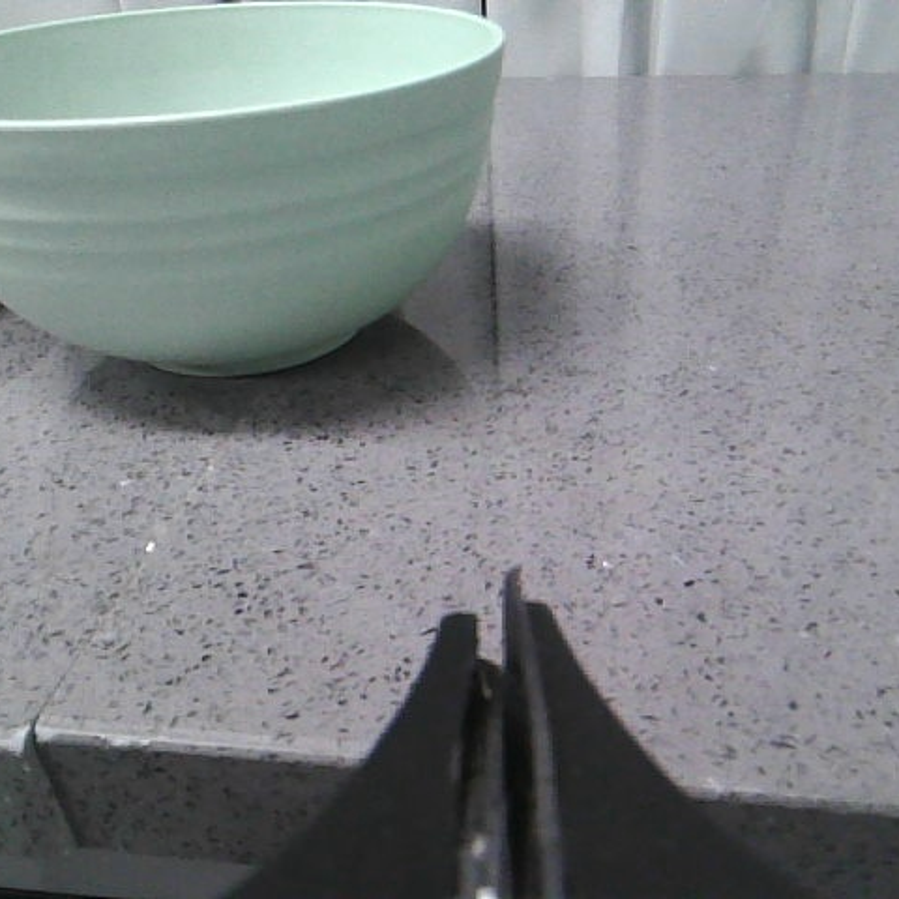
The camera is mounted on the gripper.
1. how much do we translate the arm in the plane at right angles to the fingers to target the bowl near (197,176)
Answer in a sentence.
I'd say 7.4 centimeters to the left and 4.9 centimeters up.
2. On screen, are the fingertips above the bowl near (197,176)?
No.
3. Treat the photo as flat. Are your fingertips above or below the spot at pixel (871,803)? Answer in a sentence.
The fingertips appear above the spot at pixel (871,803) in the photo.
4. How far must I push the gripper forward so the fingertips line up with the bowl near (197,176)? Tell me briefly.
13.6 centimeters ahead.
